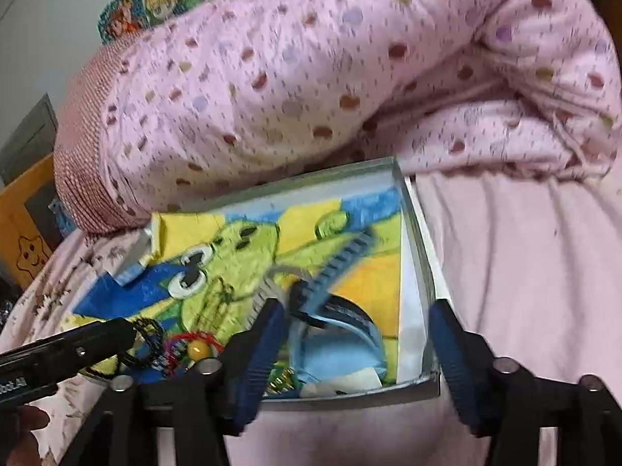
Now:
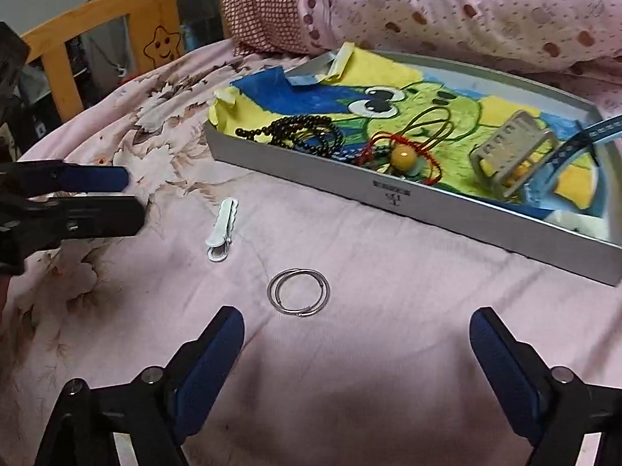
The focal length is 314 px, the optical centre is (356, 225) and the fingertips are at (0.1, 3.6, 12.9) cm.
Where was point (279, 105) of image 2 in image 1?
[119, 310]
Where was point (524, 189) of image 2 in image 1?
[287, 361]
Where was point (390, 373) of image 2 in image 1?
out of view
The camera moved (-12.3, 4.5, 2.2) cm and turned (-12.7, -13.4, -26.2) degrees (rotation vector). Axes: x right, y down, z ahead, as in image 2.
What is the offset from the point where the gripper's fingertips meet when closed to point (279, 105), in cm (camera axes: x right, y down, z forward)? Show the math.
Same point in image 1: (119, 310)
Lens distortion: too large to triangulate
Estimated depth ≈ 31.5 cm
Right of the camera ≈ -8.3 cm
Down from the camera ≈ -13.0 cm
Offset = (right, down, depth) - fingertips = (-8.3, -13.0, 31.5) - (0.1, 3.6, 12.9) = (-8.4, -16.6, 18.6) cm
If I closed now, would that point be between the fingertips? no
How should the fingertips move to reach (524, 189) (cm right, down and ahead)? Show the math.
Same point in image 1: (287, 361)
Lens distortion: too large to triangulate
Estimated depth ≈ 17.6 cm
Right of the camera ≈ 10.5 cm
Down from the camera ≈ -2.3 cm
Offset = (right, down, depth) - fingertips = (10.5, -2.3, 17.6) - (0.1, 3.6, 12.9) = (10.4, -5.9, 4.7) cm
If I closed now, would that point be between the fingertips? no
